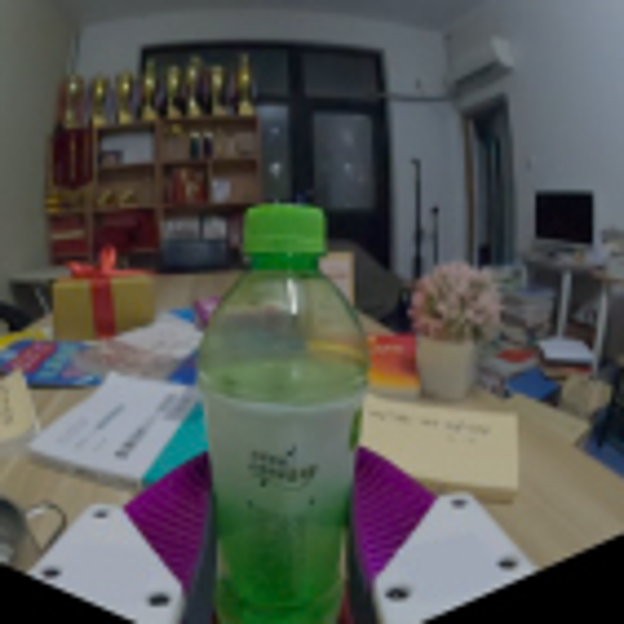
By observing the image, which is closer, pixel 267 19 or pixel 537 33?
pixel 537 33

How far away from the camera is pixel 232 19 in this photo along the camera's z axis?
9.478 feet

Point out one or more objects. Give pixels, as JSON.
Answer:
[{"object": "pot", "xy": [449, 369]}]

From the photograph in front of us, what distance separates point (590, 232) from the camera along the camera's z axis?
1.87m

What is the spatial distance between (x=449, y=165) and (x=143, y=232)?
122.91 inches

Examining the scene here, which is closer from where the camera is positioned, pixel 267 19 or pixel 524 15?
pixel 524 15

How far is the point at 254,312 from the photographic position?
99 millimetres

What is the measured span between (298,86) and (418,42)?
5.077 ft

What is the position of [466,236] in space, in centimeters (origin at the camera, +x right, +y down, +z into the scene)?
(166.9, -78.3, 385.3)

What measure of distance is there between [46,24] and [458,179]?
4260mm

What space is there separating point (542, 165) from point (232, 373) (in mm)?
3163

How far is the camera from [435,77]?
3.50 m

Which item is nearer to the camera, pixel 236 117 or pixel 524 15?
pixel 524 15

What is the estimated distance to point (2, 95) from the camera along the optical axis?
1.58 metres

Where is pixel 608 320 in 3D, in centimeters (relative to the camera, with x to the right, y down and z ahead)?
(189.4, 8.3, 189.2)

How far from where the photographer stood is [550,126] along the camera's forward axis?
2.19 m

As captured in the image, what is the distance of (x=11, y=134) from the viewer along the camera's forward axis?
1815 mm

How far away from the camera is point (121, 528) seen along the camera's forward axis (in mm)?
80
